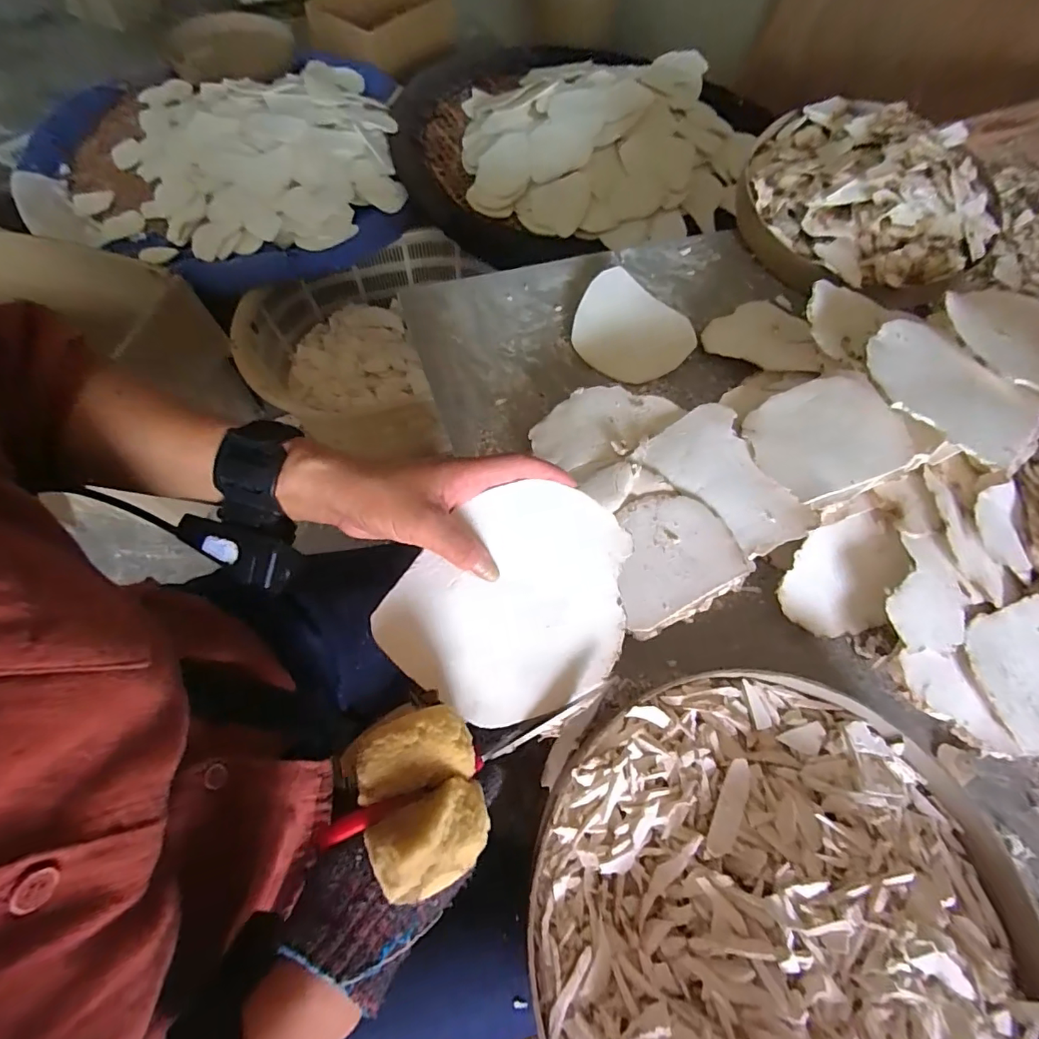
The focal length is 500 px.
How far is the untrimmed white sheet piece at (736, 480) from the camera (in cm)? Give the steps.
Edge pixels: (672, 423), (773, 550)
True size ~ 13.3 cm
Apparent size = sqrt((773 - 672)**2 + (550 - 423)**2) = 162 px
Distance = focal length * true size / apparent size = 500 * 13.3 / 162 = 41.0 cm
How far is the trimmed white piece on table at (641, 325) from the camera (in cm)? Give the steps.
Edge pixels: (582, 296), (676, 369)
True size ~ 13.0 cm
Apparent size = sqrt((676 - 582)**2 + (369 - 296)**2) = 119 px
Distance = focal length * true size / apparent size = 500 * 13.0 / 119 = 54.6 cm
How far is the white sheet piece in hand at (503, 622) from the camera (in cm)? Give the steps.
Edge pixels: (601, 507), (441, 701)
True size ~ 16.3 cm
Apparent size = sqrt((601 - 441)**2 + (701 - 507)**2) = 251 px
Distance = focal length * true size / apparent size = 500 * 16.3 / 251 = 32.5 cm
